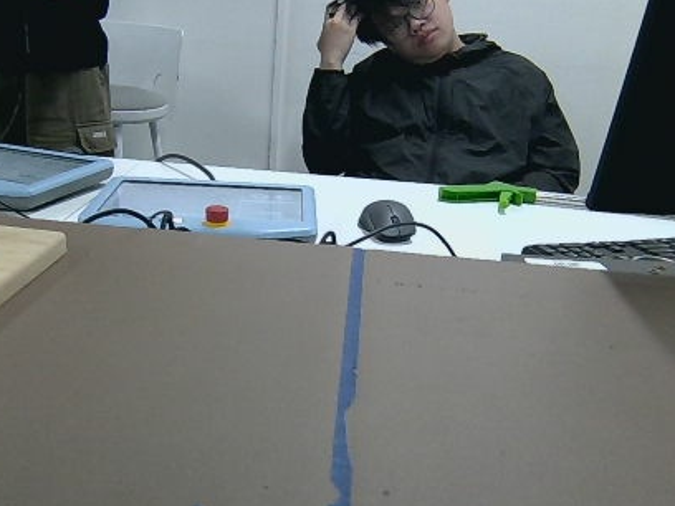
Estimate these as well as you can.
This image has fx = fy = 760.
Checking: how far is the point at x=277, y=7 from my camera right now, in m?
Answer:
2.487 meters
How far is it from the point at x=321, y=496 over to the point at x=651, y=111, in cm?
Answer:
49.6 centimeters
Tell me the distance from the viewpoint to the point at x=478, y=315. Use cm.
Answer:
55.6 centimeters
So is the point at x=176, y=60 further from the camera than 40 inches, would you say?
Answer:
yes
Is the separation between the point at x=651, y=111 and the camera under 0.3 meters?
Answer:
no
